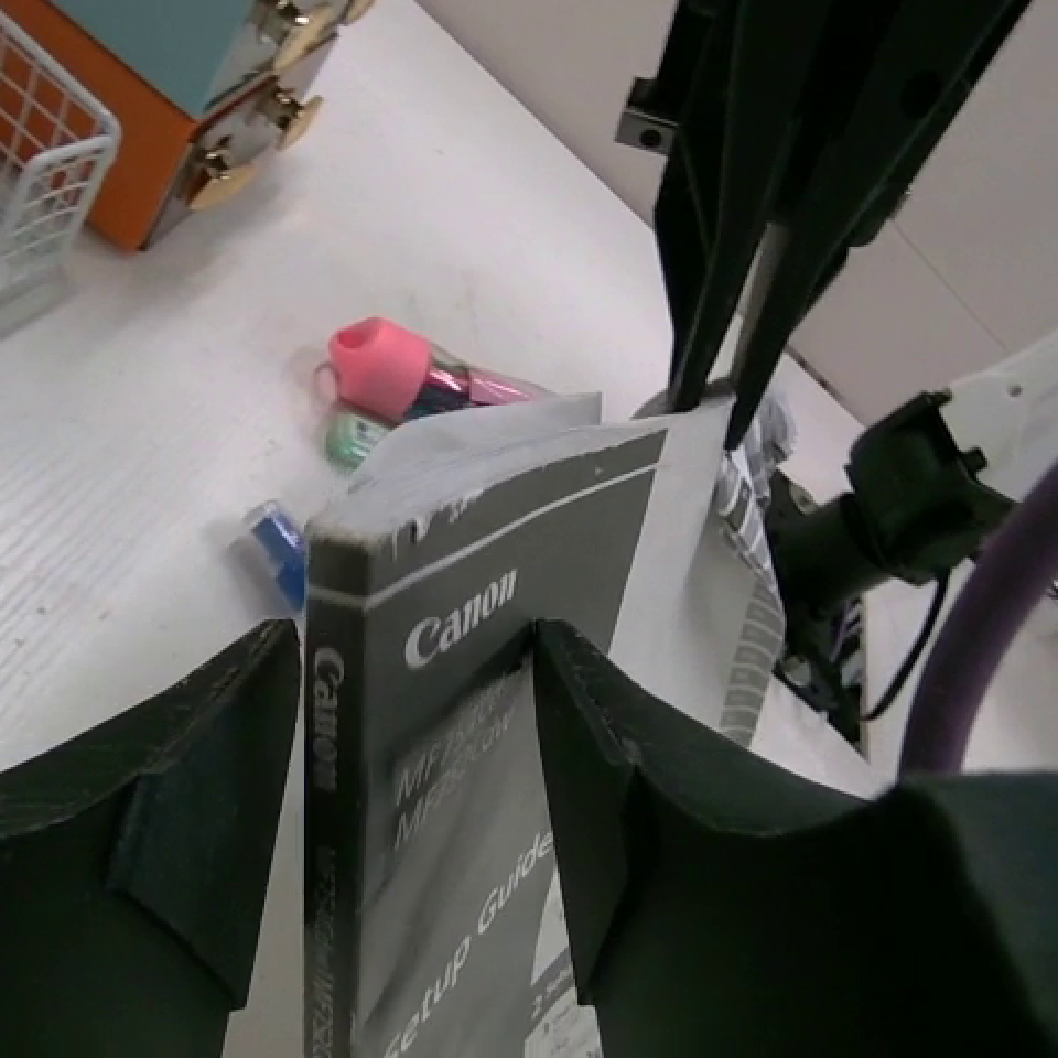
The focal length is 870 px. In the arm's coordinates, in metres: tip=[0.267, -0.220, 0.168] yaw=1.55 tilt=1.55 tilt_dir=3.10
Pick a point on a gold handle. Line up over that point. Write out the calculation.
Gold handle: at (223, 177)
Spot straight below the gripper: (408, 635)
Error right in the picture ≈ -0.034 m
Error up in the picture ≈ 0.283 m
Picture right, in the arm's axes = (cos(yaw), sin(yaw)) = (cos(1.55), sin(1.55)) = (0.021, 1.000)
Picture up, in the arm's axes = (-sin(yaw), cos(yaw)) = (-1.000, 0.021)
Move = error right × picture right + error up × picture up = -0.034 × (0.021, 1.000) + 0.283 × (-1.000, 0.021) = (-0.284, -0.028) m
New position = tip + move = (0.267, -0.220) + (-0.284, -0.028) = (-0.017, -0.248) m
Distance to move = √((-0.284)² + (-0.028)²) = 0.285 m
Lined up before moving (within 0.02 m)? 0.285 ≥ 0.02, so no
